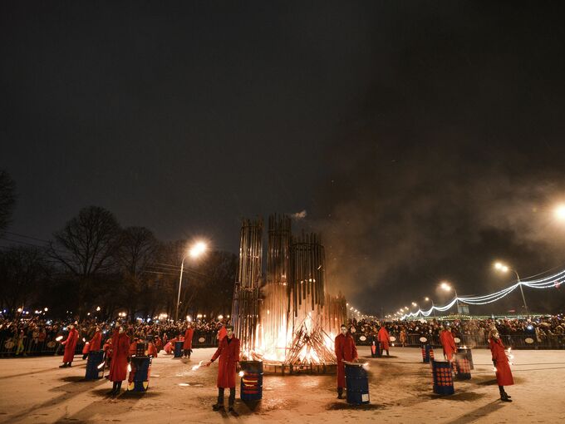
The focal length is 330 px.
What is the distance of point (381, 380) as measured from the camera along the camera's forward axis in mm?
12060

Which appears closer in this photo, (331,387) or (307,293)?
(331,387)

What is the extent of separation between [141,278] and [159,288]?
3.22m

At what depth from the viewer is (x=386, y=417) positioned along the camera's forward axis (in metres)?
7.09

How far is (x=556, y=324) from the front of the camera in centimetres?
2757

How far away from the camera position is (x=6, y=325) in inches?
786

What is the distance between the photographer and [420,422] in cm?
664

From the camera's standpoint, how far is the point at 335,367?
566 inches

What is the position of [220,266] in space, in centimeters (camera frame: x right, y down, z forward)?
(-867, 778, 4673)

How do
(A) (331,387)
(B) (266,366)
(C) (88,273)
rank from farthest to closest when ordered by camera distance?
(C) (88,273)
(B) (266,366)
(A) (331,387)

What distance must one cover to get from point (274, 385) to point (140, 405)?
4420 millimetres

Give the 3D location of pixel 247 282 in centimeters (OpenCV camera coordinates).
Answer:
(-167, 339, 1582)

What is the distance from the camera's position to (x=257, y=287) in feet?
50.5

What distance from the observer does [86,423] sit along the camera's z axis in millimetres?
6749

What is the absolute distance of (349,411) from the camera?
7666 millimetres

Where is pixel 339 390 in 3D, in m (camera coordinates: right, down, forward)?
(1.61, 5.04, 9.26)

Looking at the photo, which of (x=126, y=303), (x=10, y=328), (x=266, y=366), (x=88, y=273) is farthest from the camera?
(x=126, y=303)

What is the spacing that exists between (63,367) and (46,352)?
7.97 meters

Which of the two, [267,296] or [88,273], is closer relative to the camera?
[267,296]

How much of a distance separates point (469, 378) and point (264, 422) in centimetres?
857

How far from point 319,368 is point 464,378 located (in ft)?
17.7

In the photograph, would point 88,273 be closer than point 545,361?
No

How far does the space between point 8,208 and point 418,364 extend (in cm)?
2705
